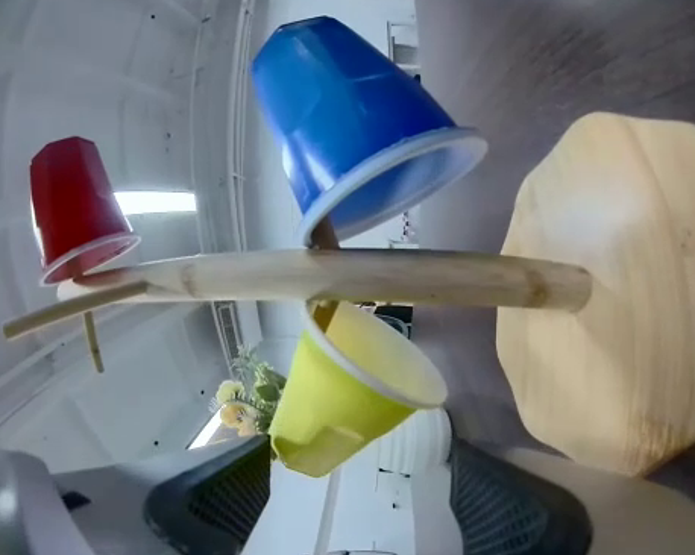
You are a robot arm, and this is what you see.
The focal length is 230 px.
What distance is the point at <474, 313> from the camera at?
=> about 0.7ft
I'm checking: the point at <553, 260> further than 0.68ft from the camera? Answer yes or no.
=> no
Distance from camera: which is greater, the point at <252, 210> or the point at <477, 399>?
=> the point at <252, 210>
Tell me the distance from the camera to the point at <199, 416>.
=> about 8.7ft
